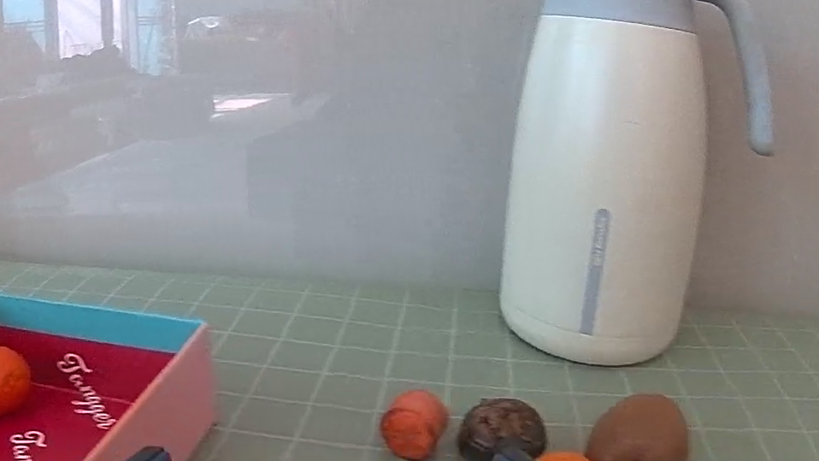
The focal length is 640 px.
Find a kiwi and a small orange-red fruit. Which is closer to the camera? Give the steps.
Kiwi: pixel (639, 443), depth ≈ 23.2 cm
Small orange-red fruit: pixel (415, 424), depth ≈ 27.6 cm
Compare the depths: 23.2 < 27.6
Closer to the camera: kiwi
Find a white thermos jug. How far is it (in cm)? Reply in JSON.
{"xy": [605, 155], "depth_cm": 31.2}
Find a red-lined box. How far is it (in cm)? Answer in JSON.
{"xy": [178, 394], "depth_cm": 26.6}
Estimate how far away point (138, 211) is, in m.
0.511
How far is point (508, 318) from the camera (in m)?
0.394
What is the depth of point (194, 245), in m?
0.511
